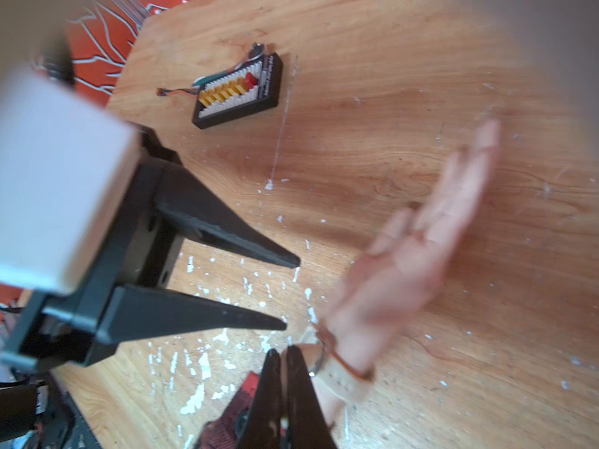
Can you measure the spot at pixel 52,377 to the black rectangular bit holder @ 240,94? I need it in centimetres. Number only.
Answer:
50.9
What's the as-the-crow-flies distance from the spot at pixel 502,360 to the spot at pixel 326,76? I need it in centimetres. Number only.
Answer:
29.6
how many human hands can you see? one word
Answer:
One
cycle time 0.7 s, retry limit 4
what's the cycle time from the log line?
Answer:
0.7 s
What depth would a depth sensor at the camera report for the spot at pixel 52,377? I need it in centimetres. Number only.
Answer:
38.4
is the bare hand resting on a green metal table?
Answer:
No, the surface under the hand is brown and looks like wood.
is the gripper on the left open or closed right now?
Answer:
It's open, with a clear gap between its two black fingers.
